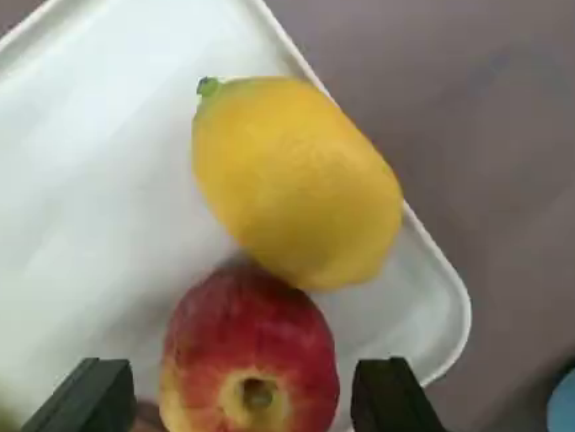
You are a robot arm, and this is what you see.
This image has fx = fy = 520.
Q1. Distance from the point at x=478, y=180 to the white rectangular tray at pixel x=51, y=129 (inches)?
A1. 7.2

Q2. Distance from the yellow oval lemon at pixel x=298, y=182 to the point at x=162, y=91 (inches)?
A2. 3.3

Q3. Distance from the point at x=409, y=423 to the point at x=21, y=113 (inches)?
A3. 7.4

